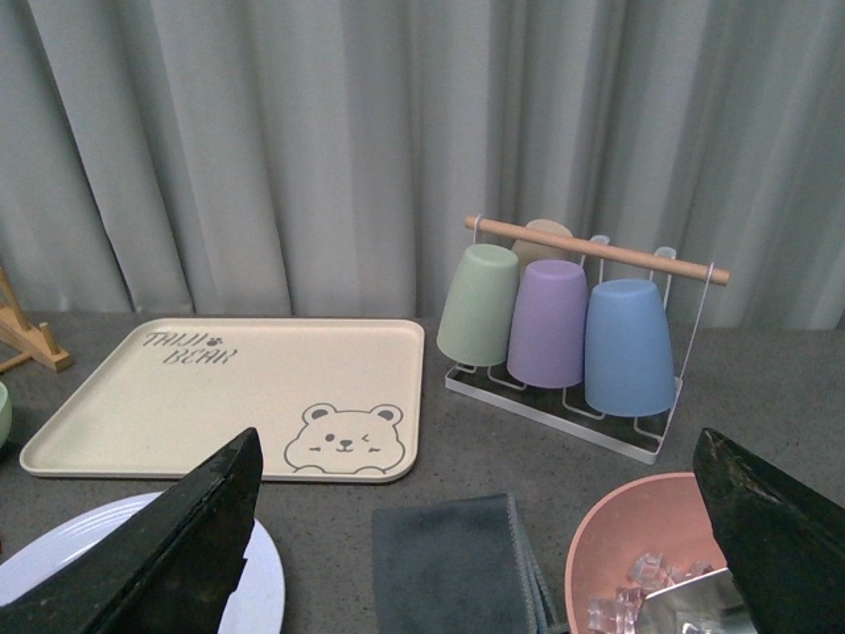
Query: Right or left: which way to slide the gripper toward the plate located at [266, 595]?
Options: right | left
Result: left
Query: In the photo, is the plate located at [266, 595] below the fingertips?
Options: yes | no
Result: yes
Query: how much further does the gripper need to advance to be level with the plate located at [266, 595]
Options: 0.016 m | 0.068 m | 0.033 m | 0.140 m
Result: 0.140 m
